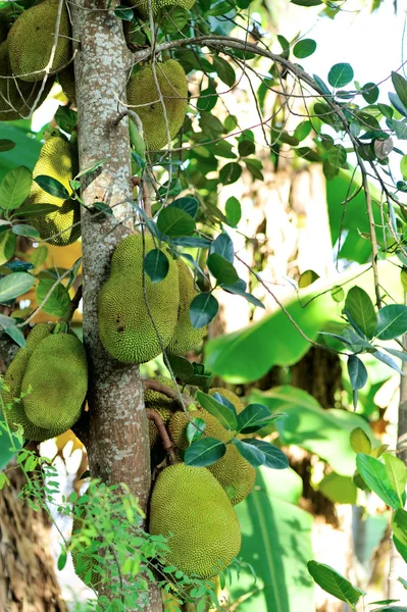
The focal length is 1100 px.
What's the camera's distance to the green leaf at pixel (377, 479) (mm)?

2676 millimetres

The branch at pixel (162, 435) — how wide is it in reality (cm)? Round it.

2 centimetres

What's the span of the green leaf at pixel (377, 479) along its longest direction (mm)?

163 millimetres

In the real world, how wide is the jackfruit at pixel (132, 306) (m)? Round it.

0.19 metres

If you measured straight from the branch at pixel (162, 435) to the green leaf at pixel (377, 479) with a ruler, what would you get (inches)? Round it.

24 inches

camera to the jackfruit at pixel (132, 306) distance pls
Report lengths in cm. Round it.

267 centimetres

